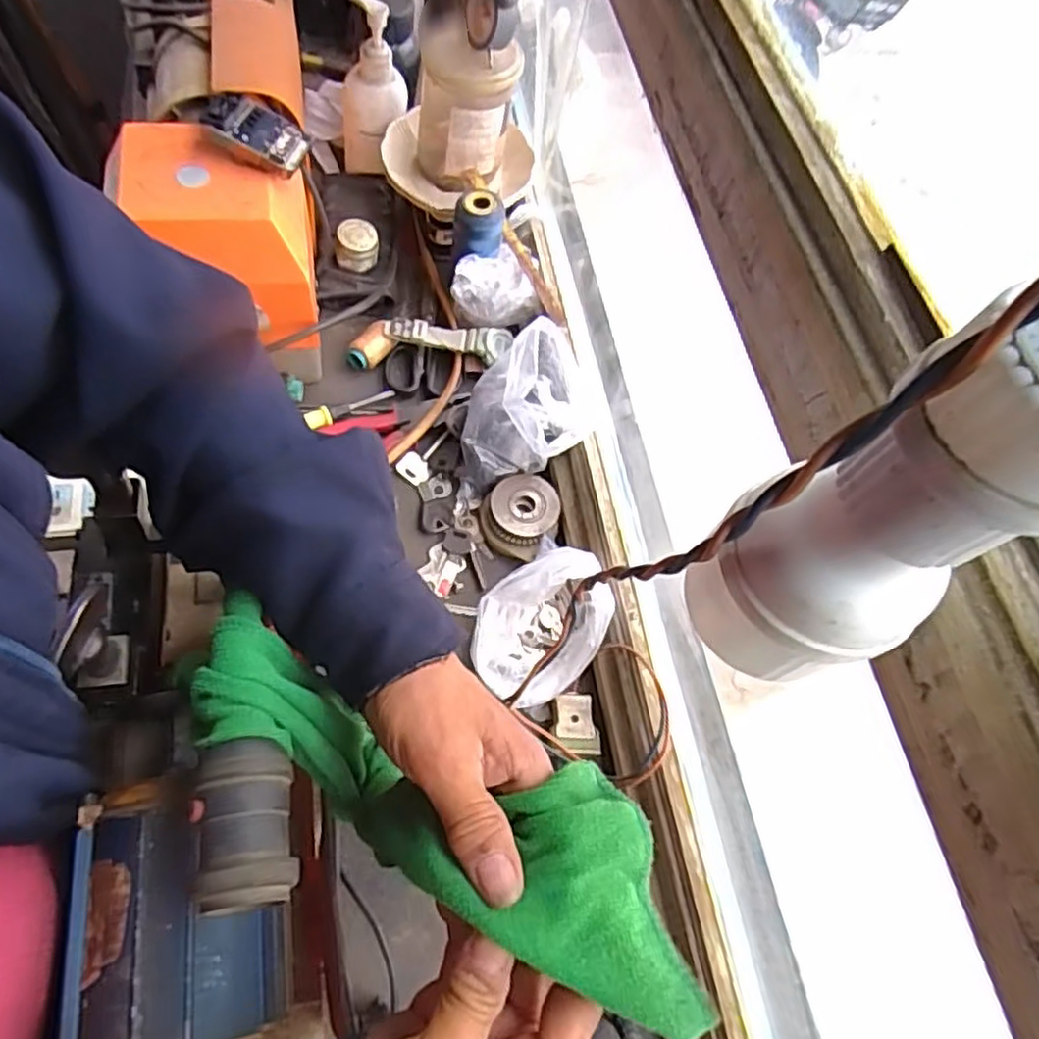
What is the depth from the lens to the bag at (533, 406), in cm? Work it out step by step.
Edge pixels: (536, 318), (536, 472)
Actual size parallel to the image plane ≈ 12.3 cm
Size in the image = 472 - 318 = 154 px
Focal length ≈ 710 px
Depth = focal length * actual size / size in the image = 710 * 12.3 / 154 = 56.7 cm
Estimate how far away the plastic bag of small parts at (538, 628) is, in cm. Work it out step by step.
Edge pixels: (478, 679), (608, 585)
Actual size parallel to the image plane ≈ 12.0 cm
Size in the image = sqrt((608 - 478)^2 + (679 - 585)^2) = 160 px
Depth = focal length * actual size / size in the image = 710 * 12.0 / 160 = 53.2 cm
